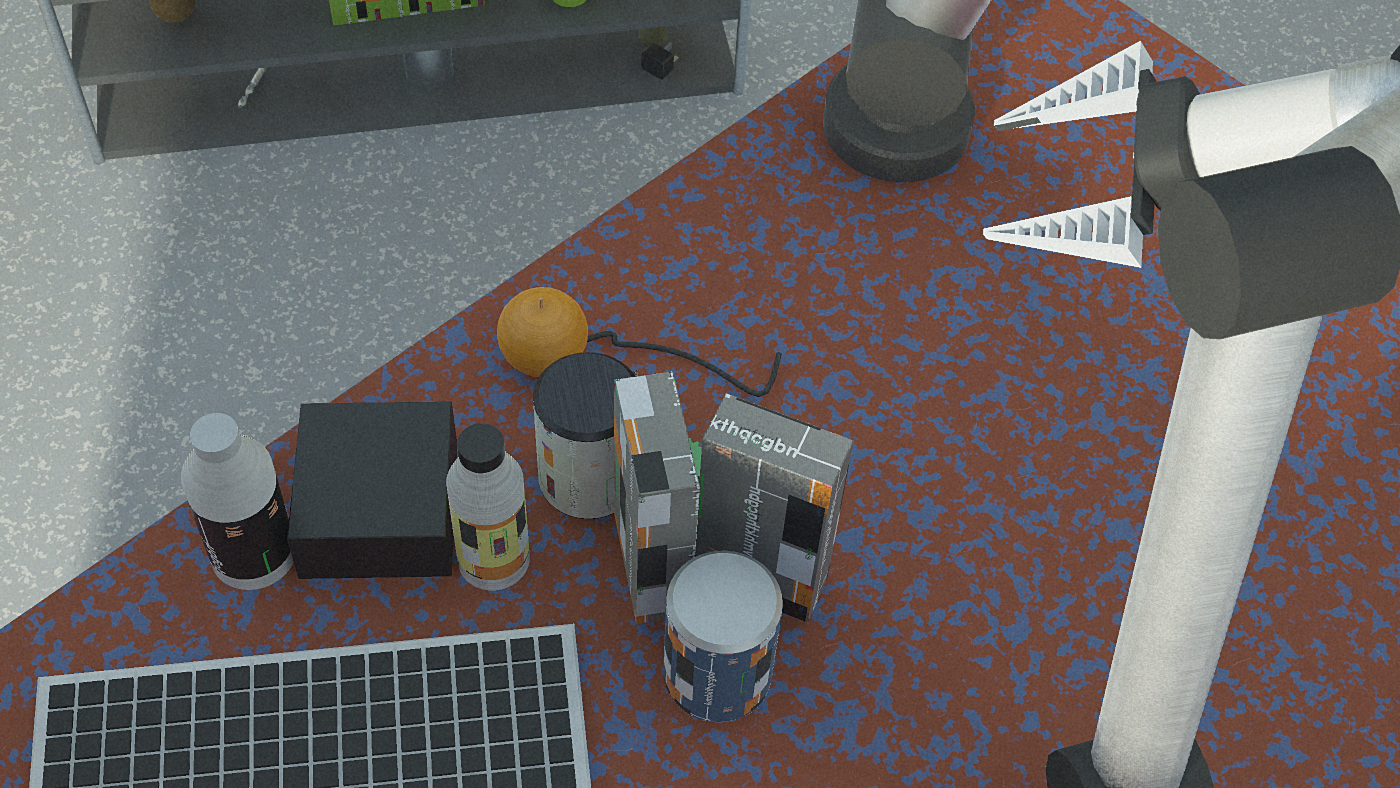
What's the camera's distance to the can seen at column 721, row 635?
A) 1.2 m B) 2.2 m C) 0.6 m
A
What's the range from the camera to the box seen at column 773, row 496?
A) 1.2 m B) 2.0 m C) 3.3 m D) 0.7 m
A
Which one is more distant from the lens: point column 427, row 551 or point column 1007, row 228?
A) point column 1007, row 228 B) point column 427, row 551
B
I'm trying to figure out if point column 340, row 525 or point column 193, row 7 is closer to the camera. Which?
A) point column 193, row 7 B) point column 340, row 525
B
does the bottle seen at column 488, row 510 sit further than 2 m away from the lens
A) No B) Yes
A
